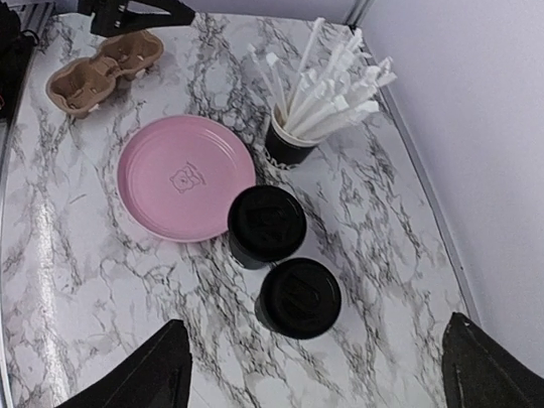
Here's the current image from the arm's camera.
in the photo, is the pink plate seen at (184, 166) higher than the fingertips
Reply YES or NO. YES
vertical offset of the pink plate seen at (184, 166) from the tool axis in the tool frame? down 128 mm
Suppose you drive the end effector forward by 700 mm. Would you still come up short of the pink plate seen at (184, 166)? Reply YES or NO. NO
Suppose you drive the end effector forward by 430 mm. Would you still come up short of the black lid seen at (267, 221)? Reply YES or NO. NO
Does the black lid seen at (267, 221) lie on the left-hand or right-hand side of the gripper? left
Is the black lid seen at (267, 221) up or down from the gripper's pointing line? down
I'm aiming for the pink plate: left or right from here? left
